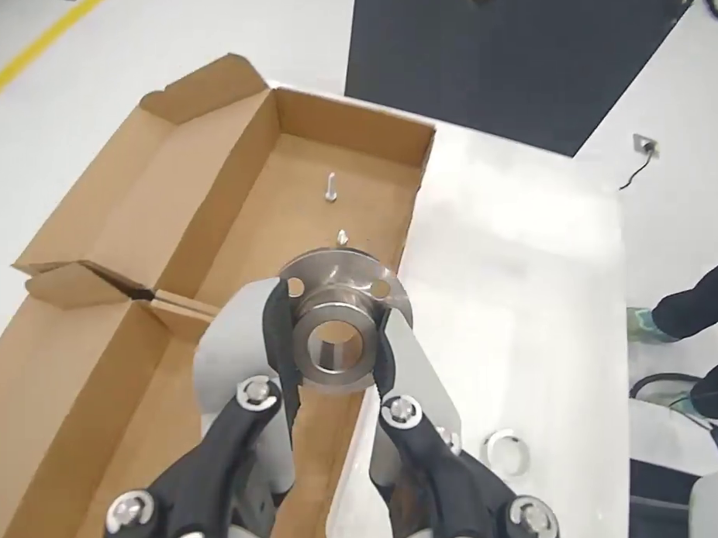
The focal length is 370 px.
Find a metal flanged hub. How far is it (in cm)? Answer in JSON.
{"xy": [343, 293], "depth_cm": 12.2}
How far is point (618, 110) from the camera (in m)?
1.751
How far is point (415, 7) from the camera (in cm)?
89.5
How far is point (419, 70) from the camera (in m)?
1.033
